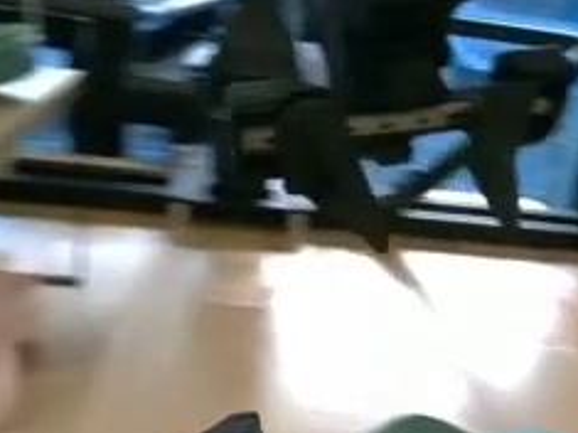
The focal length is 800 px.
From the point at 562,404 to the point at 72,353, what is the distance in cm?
31.3

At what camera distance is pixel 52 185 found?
78.1 cm

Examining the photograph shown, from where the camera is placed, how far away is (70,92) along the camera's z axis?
53.4 centimetres

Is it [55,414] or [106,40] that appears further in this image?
[106,40]

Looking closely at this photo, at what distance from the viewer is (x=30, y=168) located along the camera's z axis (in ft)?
2.680

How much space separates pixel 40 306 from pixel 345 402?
23.0 cm

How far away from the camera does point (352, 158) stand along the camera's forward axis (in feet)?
1.350

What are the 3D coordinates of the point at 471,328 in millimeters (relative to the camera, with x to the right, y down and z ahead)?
(141, 86, 597)

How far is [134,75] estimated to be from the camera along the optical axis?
1103 mm

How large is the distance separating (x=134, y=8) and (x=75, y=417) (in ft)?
2.437

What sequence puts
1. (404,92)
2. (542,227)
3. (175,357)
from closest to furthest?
(404,92) < (175,357) < (542,227)

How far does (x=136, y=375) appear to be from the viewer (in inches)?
19.32

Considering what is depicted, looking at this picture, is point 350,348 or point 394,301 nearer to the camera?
point 350,348

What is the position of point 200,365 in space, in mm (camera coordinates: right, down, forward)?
(-55, 95, 507)

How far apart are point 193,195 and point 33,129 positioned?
0.322m

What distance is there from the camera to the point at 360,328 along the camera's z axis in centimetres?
58.0

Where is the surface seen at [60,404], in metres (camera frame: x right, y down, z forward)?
(-0.125, 0.105, 0.451)

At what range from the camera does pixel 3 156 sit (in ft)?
1.347

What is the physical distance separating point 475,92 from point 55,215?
0.440 m

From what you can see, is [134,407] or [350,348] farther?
[350,348]

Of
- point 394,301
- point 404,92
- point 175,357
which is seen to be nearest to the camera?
point 404,92

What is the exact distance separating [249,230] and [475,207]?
0.245 meters

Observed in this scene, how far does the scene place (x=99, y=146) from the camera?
1.131 meters
